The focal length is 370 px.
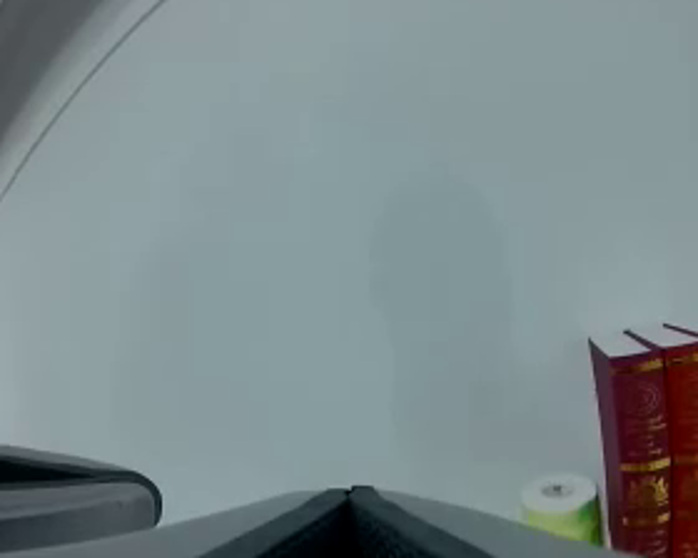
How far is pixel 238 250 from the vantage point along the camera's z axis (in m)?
0.732

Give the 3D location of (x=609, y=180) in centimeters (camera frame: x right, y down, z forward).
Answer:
(34.9, -13.7, 44.4)

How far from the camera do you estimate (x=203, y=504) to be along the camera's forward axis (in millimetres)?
774

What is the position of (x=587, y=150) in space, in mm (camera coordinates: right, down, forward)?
(326, -180, 458)

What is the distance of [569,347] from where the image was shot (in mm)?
460

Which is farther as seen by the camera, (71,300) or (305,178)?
(71,300)

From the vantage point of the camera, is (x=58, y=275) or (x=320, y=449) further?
(x=58, y=275)

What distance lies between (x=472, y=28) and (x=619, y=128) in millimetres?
277

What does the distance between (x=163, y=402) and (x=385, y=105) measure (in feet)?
2.676

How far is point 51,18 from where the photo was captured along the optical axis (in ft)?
4.875

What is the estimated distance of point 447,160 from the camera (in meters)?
0.549

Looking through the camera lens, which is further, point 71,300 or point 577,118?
point 71,300

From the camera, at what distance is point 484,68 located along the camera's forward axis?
52.5 cm

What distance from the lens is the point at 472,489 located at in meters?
0.505

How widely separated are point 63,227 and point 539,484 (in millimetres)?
1509

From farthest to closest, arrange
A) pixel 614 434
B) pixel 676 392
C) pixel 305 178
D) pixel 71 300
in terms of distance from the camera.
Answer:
pixel 71 300
pixel 305 178
pixel 614 434
pixel 676 392

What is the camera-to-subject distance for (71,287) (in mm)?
1094

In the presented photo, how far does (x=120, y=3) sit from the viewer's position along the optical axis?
1.080 metres

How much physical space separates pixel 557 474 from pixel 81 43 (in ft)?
6.584

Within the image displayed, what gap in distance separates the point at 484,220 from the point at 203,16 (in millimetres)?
886

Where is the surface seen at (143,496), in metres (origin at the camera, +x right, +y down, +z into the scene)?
(-0.077, 0.080, 0.117)

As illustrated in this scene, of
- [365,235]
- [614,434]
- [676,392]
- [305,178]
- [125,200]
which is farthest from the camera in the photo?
[125,200]

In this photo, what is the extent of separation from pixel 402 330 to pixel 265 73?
1.924 feet
